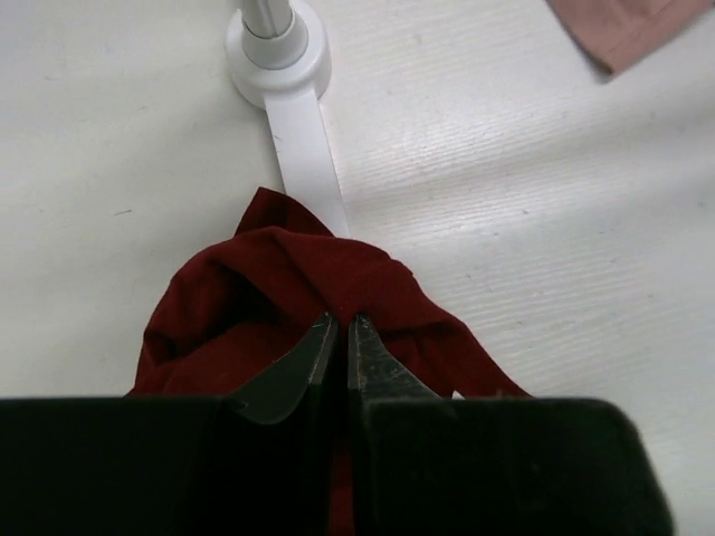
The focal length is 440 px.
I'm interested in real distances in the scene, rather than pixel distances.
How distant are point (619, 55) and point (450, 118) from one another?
10.1cm

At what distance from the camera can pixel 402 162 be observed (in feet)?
0.840

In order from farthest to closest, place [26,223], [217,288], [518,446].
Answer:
[26,223], [217,288], [518,446]

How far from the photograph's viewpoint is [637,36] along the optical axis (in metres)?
0.244

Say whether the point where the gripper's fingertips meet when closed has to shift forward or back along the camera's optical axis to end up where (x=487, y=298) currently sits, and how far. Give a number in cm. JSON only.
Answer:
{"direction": "forward", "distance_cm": 9.9}

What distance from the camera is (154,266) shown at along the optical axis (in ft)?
0.840

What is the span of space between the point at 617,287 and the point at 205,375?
222mm

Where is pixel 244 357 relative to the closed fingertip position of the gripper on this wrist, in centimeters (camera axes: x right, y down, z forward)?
(-3.5, 1.3, 0.4)

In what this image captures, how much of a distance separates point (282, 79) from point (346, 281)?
0.136 meters

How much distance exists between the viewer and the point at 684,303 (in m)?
0.244

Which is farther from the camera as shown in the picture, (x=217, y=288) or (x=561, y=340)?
(x=561, y=340)

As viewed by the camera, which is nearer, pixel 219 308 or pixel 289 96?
pixel 219 308

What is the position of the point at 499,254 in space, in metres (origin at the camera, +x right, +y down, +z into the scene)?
(0.080, -0.012, 0.250)

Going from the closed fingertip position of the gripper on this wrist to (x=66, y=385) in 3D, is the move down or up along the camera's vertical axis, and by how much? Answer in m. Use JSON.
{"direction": "down", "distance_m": 0.049}

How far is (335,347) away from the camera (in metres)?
0.121

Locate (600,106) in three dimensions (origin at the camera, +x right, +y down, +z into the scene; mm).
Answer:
(141, -98, 254)

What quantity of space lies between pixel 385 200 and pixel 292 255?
112mm

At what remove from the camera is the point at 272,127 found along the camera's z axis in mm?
238

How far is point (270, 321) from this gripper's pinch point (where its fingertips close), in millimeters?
29

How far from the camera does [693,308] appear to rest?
24.3cm

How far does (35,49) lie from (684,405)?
439 mm

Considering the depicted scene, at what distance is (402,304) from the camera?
173 millimetres

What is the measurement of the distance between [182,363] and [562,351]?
0.198m

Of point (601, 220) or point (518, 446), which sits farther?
point (601, 220)

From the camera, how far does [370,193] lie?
0.255 m

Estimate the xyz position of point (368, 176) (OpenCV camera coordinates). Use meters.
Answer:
(0.004, -0.057, 0.256)

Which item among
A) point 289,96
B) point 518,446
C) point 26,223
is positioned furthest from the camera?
point 26,223
